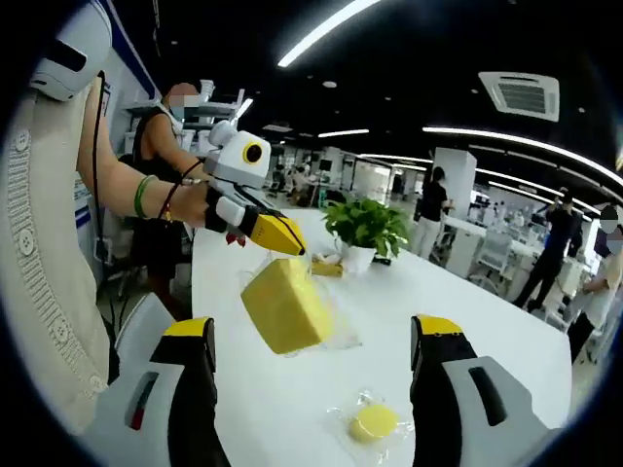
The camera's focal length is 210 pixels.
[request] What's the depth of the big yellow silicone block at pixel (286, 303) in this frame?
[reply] Approximately 171 mm.
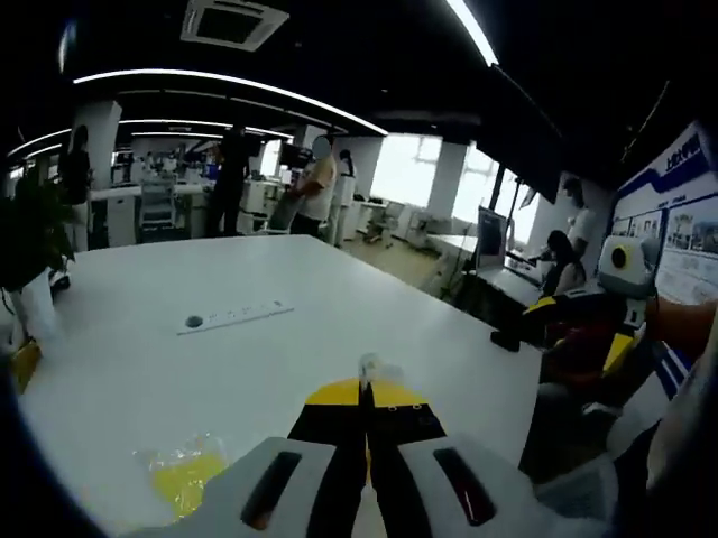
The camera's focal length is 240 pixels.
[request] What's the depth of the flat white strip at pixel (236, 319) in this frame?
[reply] Approximately 451 mm.
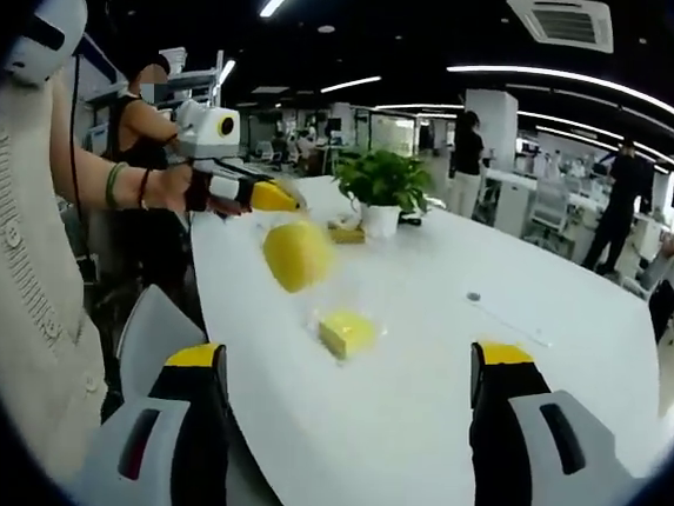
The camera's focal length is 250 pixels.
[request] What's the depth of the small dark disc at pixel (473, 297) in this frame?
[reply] Approximately 584 mm.
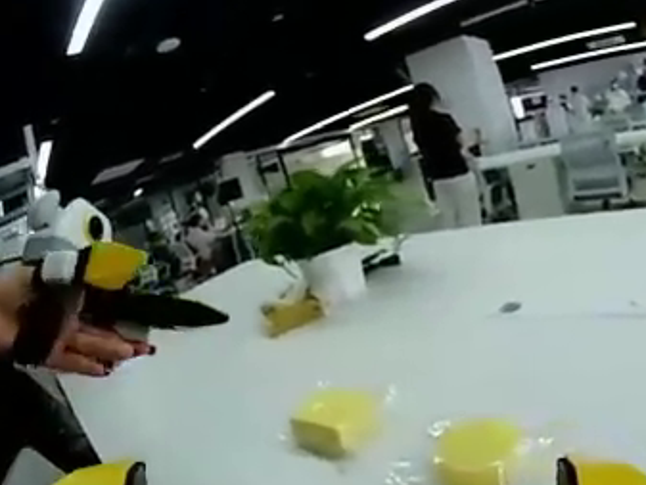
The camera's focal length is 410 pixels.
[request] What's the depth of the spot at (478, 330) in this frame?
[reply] Approximately 593 mm.
